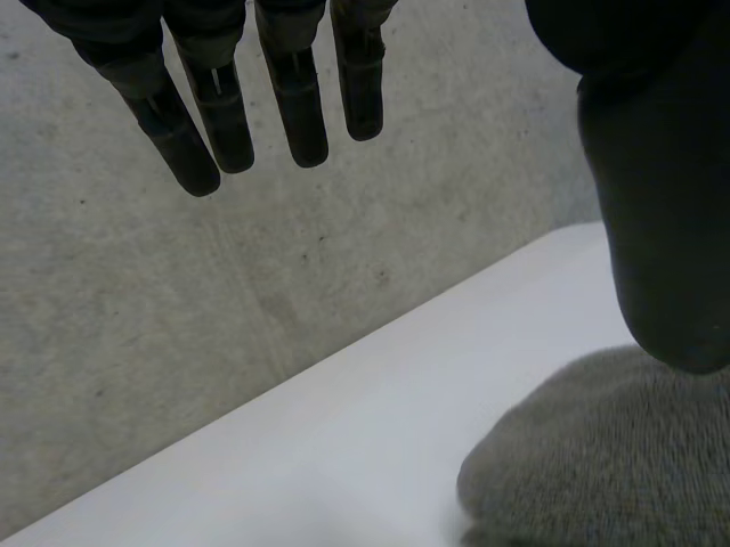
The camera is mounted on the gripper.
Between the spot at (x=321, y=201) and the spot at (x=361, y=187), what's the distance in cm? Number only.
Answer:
7.5
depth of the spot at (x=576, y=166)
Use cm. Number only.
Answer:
98.0
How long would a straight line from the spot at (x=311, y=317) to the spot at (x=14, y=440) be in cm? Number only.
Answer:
37.6
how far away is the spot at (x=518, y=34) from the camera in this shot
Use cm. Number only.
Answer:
89.8
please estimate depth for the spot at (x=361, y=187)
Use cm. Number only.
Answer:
71.4
